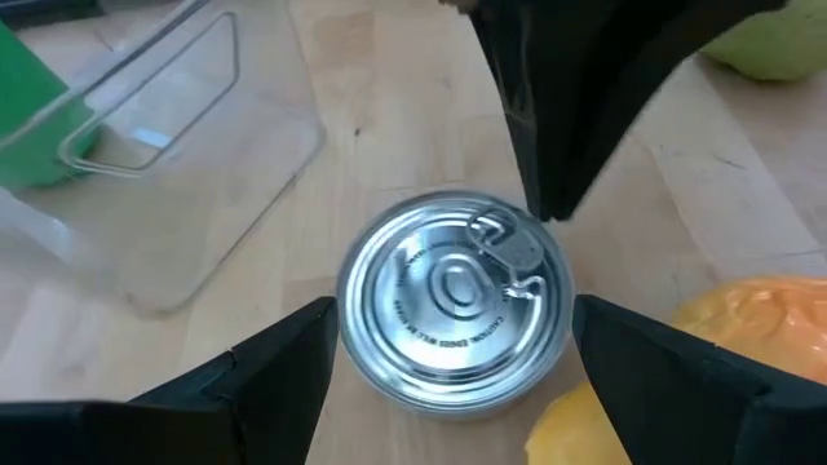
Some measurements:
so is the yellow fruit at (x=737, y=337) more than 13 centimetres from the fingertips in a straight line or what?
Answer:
No
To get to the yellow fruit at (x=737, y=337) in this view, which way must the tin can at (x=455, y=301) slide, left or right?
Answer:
Right
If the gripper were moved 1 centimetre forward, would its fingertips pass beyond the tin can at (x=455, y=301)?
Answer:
No
